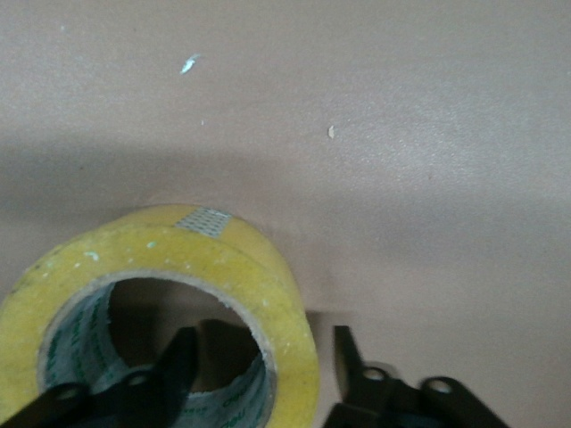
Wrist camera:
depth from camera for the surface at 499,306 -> about 160 millimeters
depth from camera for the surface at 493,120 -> about 146 millimeters
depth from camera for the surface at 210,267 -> about 108 millimeters
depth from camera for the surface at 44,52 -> about 133 millimeters
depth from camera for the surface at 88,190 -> about 140 millimeters
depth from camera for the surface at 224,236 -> about 113 millimeters
